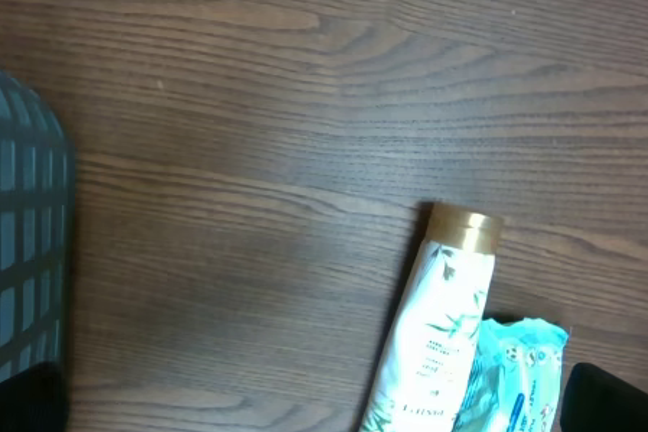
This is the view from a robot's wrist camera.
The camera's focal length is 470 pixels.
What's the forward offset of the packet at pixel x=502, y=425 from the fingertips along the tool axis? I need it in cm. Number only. 16.3
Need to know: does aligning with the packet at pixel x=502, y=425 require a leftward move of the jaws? no
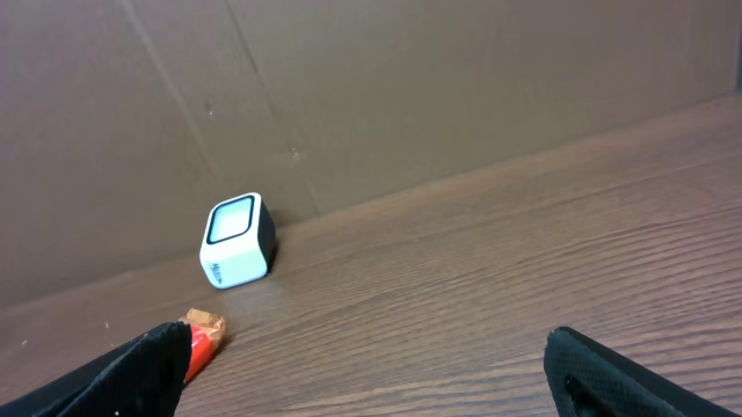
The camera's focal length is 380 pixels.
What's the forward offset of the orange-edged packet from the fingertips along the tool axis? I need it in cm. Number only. 26.8
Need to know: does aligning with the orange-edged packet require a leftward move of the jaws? yes
